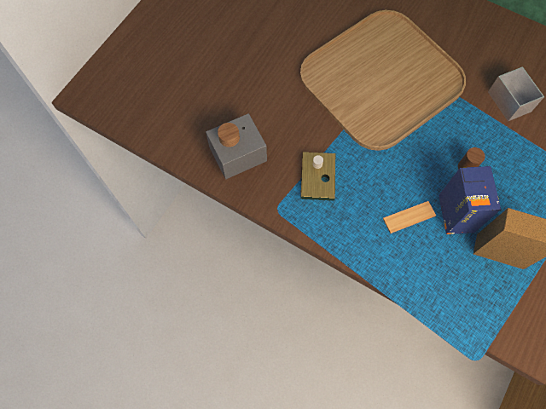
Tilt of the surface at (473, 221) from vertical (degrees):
0°
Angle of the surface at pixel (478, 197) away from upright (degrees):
90°
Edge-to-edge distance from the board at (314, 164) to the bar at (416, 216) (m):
0.097 m
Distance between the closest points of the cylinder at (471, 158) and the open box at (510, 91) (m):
0.126 m
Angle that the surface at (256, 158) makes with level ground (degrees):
90°
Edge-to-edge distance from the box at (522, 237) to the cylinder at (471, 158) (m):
0.122 m
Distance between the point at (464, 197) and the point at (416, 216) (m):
0.124 m
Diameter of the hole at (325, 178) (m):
0.017 m
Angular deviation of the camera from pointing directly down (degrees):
21°
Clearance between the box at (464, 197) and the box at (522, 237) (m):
0.005 m
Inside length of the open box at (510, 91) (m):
0.073 m
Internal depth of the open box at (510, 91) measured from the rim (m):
0.054 m
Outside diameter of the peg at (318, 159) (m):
0.019 m
